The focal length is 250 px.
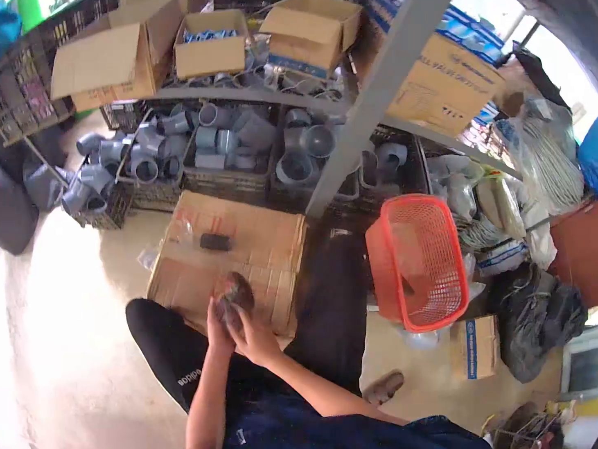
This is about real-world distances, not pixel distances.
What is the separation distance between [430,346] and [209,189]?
1.25m

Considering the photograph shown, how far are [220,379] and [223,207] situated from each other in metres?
0.60

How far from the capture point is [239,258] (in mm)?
853

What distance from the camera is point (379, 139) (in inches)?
47.84

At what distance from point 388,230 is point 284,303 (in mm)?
412

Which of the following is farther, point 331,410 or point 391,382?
point 391,382

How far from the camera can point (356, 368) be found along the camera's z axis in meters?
0.98

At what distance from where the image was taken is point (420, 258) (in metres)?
0.89

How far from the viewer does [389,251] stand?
781 mm

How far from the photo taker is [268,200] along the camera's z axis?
932 mm

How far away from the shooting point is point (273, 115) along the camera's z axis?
975 mm

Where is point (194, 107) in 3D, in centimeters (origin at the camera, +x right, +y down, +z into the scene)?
(-46.0, -51.6, 96.2)

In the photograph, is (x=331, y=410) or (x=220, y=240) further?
(x=220, y=240)

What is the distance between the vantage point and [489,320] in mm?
952

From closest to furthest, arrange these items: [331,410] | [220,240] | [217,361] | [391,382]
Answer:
1. [331,410]
2. [217,361]
3. [220,240]
4. [391,382]

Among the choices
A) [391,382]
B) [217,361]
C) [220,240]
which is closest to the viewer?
[217,361]

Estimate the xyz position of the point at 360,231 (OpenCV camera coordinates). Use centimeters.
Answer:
(26.7, 3.1, 108.7)

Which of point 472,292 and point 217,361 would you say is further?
point 472,292

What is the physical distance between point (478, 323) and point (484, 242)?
1.478 feet

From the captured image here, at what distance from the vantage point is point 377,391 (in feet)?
3.06

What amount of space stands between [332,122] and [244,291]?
0.72 metres

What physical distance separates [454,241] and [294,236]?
23.39 inches

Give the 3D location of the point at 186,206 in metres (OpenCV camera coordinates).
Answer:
(-0.405, -0.067, 0.848)
